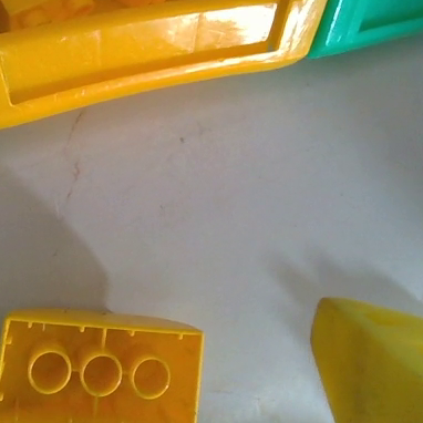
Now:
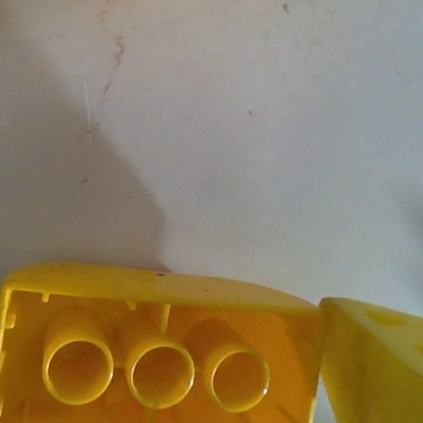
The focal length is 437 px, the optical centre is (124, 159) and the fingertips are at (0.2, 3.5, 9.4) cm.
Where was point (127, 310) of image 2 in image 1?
[79, 333]
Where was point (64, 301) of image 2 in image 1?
[42, 328]
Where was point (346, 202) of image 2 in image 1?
[230, 262]
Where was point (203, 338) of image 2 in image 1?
[127, 351]
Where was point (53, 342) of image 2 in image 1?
[35, 353]
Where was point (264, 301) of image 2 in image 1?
[165, 326]
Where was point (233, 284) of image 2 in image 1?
[151, 318]
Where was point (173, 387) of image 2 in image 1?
[109, 383]
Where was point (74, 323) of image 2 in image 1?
[48, 342]
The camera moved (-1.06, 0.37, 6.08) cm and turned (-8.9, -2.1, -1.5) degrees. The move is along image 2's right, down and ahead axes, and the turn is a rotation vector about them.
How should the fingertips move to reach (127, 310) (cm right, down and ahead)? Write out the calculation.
In image 1: (79, 333)
Lens distortion: small
Without the rotation = (79, 333) rotated by (8.9, 2.1, 1.5) degrees = (93, 257)
Disparity in y = 257 - 310 = -53 px
Pixels from centre = 257 - 159 = 98 px
Depth = (focal length × move down - pixels from centre × move ahead) / disparity = (437 × 0.37 - 98 × 6.08) / (-53) = (161.69 - 595.84) / (-53) = -434.15 / (-53) = 8.2 cm
Right of the camera = (x - centre x) × depth / focal length = (127 - 124) × 8.2 / 437 = 0.1 cm
Down from the camera = (y - centre y) × depth / focal length = (310 - 159) × 8.2 / 437 = 2.8 cm
From the fingertips = (right, down, depth) - fingertips = (0.1, 2.8, 8.2) - (0.2, 3.5, 9.4) = (-0.1, -0.7, -1.2) cm
Is that point where the fingertips would close? maybe
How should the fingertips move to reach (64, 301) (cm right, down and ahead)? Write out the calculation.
In image 1: (42, 328)
Lens distortion: small
Without the rotation = (42, 328) rotated by (8.9, 2.1, 1.5) degrees = (59, 251)
Disparity in y = 251 - 301 = -50 px
Pixels from centre = 251 - 159 = 92 px
Depth = (focal length × move down - pixels from centre × move ahead) / disparity = (437 × 0.37 - 92 × 6.08) / (-50) = (161.69 - 559.36) / (-50) = -397.67 / (-50) = 8.0 cm
Right of the camera = (x - centre x) × depth / focal length = (64 - 124) × 8.0 / 437 = -1.1 cm
Down from the camera = (y - centre y) × depth / focal length = (301 - 159) × 8.0 / 437 = 2.6 cm
From the fingertips = (right, down, depth) - fingertips = (-1.1, 2.6, 8.0) - (0.2, 3.5, 9.4) = (-1.3, -0.9, -1.4) cm
Is that point where the fingertips would close? maybe
